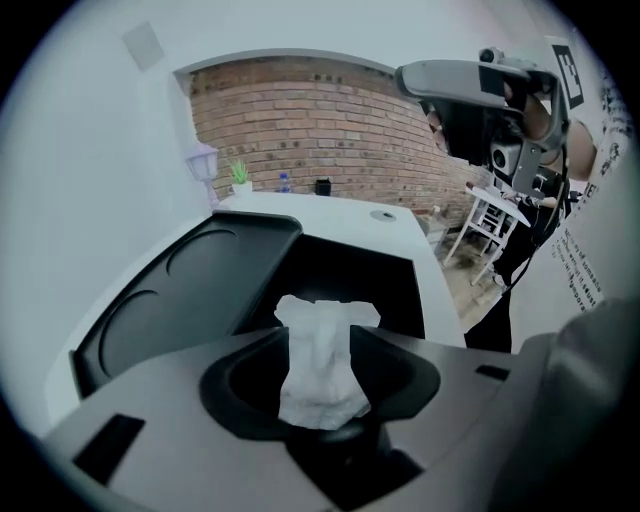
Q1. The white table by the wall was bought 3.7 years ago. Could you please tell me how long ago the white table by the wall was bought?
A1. The white table by the wall was bought 3.7 years ago.

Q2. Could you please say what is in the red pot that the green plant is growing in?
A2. The plant's pot is white, not red.

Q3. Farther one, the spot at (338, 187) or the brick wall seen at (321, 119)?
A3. The spot at (338, 187)

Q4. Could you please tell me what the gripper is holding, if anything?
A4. A white, crumpled, cloth-like item

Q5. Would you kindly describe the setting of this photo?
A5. It is an indoor room with a white table in front of a wall that has an exposed brick section.

